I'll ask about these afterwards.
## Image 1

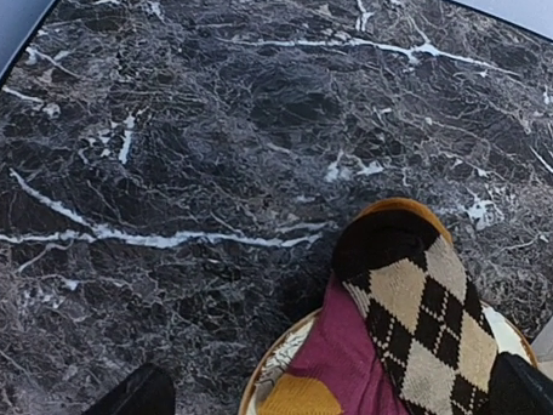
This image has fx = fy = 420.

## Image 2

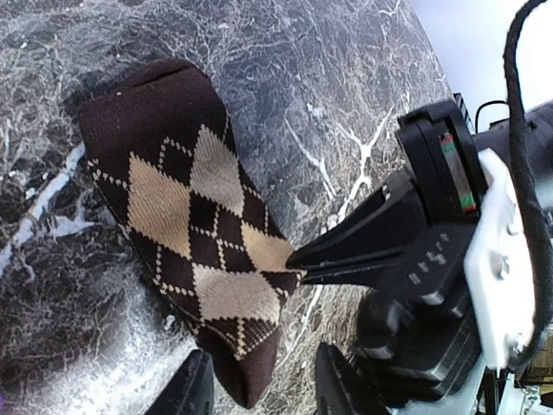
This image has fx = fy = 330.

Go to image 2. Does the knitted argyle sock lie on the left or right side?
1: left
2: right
1
